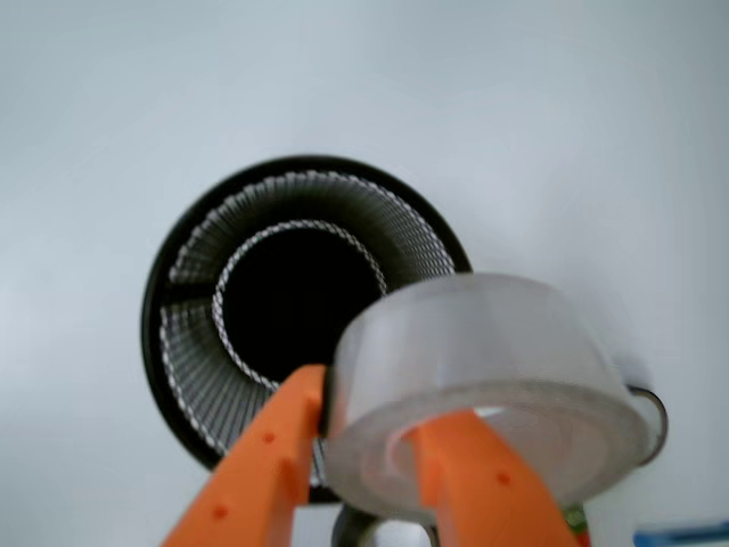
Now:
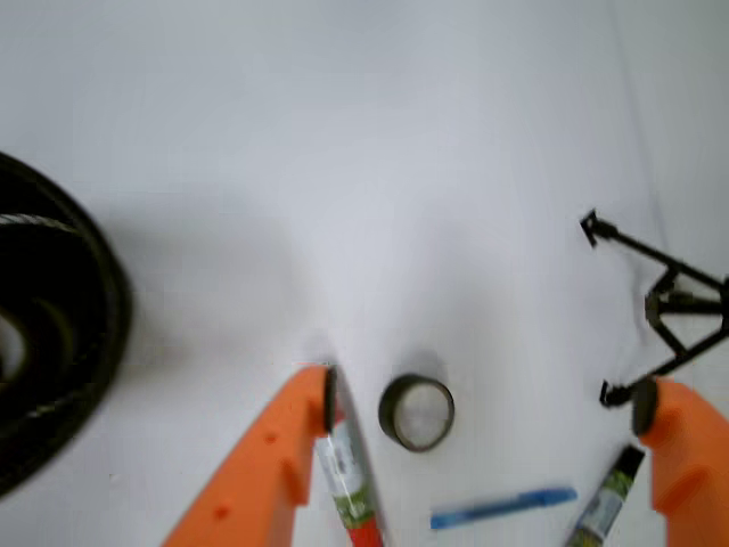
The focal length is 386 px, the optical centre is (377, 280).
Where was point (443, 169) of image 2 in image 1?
[652, 155]
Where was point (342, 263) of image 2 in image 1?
[547, 260]
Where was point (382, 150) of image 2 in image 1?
[588, 141]
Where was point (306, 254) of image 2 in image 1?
[514, 251]
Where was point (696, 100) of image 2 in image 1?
out of view
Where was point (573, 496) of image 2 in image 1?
out of view
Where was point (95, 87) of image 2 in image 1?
[346, 108]
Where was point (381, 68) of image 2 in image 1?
[588, 55]
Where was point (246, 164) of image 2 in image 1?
[463, 167]
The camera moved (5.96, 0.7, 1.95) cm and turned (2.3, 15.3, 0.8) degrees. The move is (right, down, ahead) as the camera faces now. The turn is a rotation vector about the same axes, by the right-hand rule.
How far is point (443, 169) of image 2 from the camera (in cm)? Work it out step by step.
In image 1: (652, 155)
Lens distortion: small
Without the rotation = (652, 155) rotated by (-2.3, -15.3, -0.8) degrees = (515, 184)
Shift in x = 515 − 443 = 72 px
Pixels from centre = 515 − 377 = 138 px
Depth = (focal length × move right − pixels from centre × move ahead) ÷ shift = (386 × 5.96 − 138 × 1.95) ÷ 72 = (2300.56 − 269.1) ÷ 72 = 2031.46 ÷ 72 = 28.2 cm
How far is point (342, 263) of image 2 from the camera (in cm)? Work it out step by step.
In image 1: (547, 260)
Lens distortion: small
Without the rotation = (547, 260) rotated by (-2.3, -15.3, -0.8) degrees = (434, 275)
Shift in x = 434 − 342 = 92 px
Pixels from centre = 434 − 377 = 57 px
Depth = (focal length × move right − pixels from centre × move ahead) ÷ shift = (386 × 5.96 − 57 × 1.95) ÷ 92 = (2300.56 − 111.15) ÷ 92 = 2189.41 ÷ 92 = 23.8 cm
